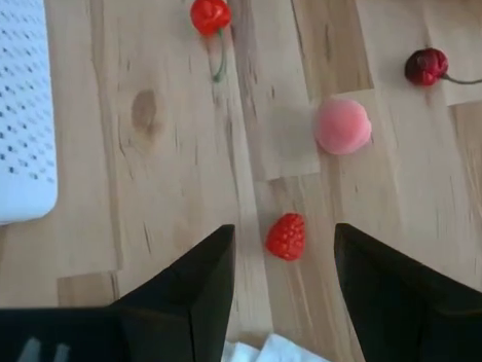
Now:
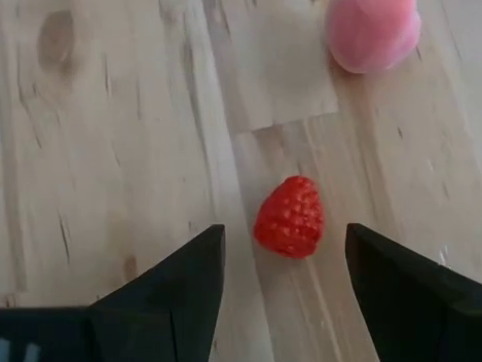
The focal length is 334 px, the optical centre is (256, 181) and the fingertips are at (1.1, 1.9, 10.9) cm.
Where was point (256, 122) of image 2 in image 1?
[269, 175]
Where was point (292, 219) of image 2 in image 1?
[288, 239]
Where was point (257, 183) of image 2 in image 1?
[268, 213]
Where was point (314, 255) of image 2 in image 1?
[299, 259]
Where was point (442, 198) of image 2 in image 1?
[377, 230]
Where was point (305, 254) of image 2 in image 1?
[294, 259]
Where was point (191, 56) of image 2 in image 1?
[231, 127]
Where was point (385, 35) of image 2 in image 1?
[347, 139]
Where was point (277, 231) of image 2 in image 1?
[279, 246]
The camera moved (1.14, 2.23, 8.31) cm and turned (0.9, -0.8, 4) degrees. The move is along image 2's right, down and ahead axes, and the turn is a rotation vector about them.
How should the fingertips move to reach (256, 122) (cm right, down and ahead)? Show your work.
In image 1: (269, 175)
Lens distortion: small
Corrected for the turn = (269, 175) rotated by (-0.9, 0.8, -4) degrees = (273, 179)
Disparity in y = 179 - 122 = 57 px
Pixels from centre = 179 - 181 = -2 px
Depth = (focal length · move down - pixels from centre · move ahead) / disparity = (334 · 2.23 - (-2) · 8.31) / 57 = (744.82 - (-16.62)) / 57 = 761.44 / 57 = 13.4 cm
Right of the camera = (x - centre x) · depth / focal length = (256 - 256) · 13.4 / 334 = 0.0 cm
Down from the camera = (y - centre y) · depth / focal length = (122 - 181) · 13.4 / 334 = -2.4 cm
From the fingertips = (right, down, depth) - fingertips = (0.0, -2.4, 13.4) - (1.1, 1.9, 10.9) = (-1.1, -4.3, 2.5) cm
If I closed now, would that point be between the fingertips? no
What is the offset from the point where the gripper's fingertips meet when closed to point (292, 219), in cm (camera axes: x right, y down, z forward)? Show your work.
In image 1: (288, 239)
Lens distortion: small
Corrected for the turn = (288, 239) rotated by (-0.9, 0.8, -4) degrees = (297, 242)
Disparity in y = 242 - 219 = 23 px
Pixels from centre = 242 - 181 = 61 px
Depth = (focal length · move down - pixels from centre · move ahead) / disparity = (334 · 2.23 - 61 · 8.31) / 23 = (744.82 - 506.91) / 23 = 237.91 / 23 = 10.3 cm
Right of the camera = (x - centre x) · depth / focal length = (292 - 256) · 10.3 / 334 = 1.1 cm
Down from the camera = (y - centre y) · depth / focal length = (219 - 181) · 10.3 / 334 = 1.2 cm
From the fingertips = (right, down, depth) - fingertips = (1.1, 1.2, 10.3) - (1.1, 1.9, 10.9) = (0.0, -0.7, -0.6) cm
If I closed now, would that point be between the fingertips? yes
